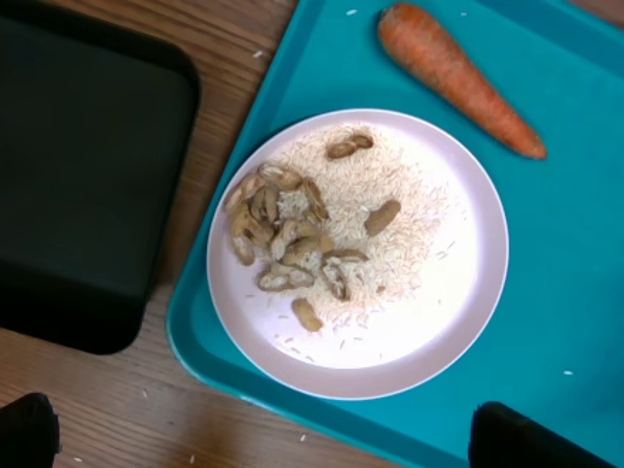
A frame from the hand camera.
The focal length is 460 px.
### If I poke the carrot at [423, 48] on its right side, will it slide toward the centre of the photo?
Yes

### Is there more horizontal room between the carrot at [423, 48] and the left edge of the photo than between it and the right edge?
Yes

